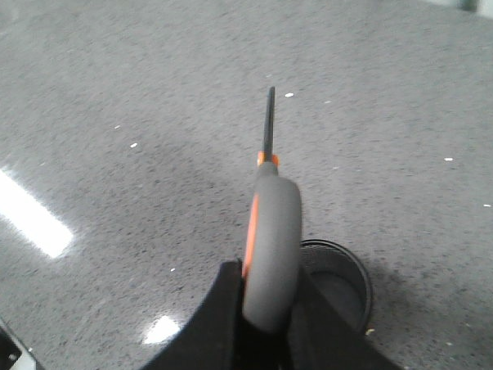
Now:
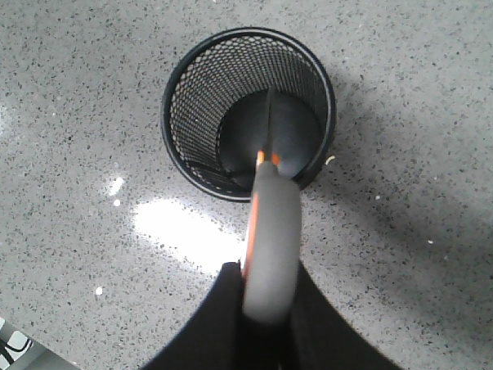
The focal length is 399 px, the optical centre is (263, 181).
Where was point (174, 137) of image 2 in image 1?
hidden
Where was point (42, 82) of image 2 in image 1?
[171, 245]
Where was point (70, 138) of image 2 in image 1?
[182, 287]
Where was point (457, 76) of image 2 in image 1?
[467, 281]
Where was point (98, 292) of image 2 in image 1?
out of view
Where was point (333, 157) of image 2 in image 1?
[372, 330]
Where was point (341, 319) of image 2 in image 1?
on the gripper
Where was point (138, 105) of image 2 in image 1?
hidden
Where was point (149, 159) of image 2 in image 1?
hidden
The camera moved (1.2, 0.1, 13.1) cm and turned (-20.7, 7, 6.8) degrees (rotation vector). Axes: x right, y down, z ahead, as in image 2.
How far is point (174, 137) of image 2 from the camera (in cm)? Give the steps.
Match in image 1: hidden, so can't triangulate
Depth ≈ 21.1 cm
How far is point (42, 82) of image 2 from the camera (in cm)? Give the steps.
Match in image 1: (171, 245)
Lens distortion: small
Corrected for the turn = (171, 245) rotated by (20.7, -7, -6.8) degrees = (117, 113)
Disparity in x = 117 - 42 = 75 px
Pixels from centre = 117 - 263 = -146 px
Depth = (focal length · move right - pixels from centre · move ahead) / disparity = (399 · 1.2 - (-146) · 13.1) / 75 = (478.8 - (-1912.6)) / 75 = 2391.4 / 75 = 31.9 cm
